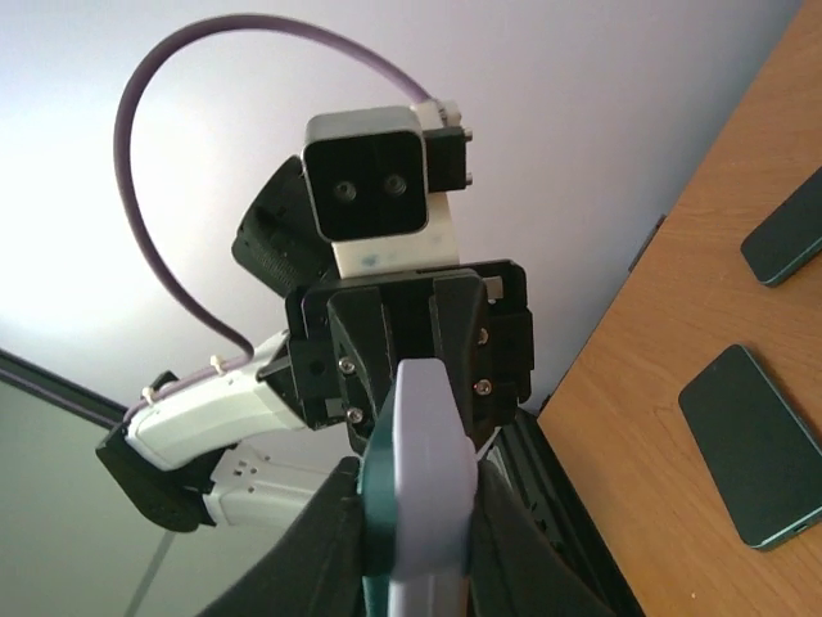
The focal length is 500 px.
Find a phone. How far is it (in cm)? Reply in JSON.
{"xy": [760, 450], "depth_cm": 32.7}
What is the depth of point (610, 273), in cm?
69.7
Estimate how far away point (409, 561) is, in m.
0.069
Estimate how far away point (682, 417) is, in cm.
42.1
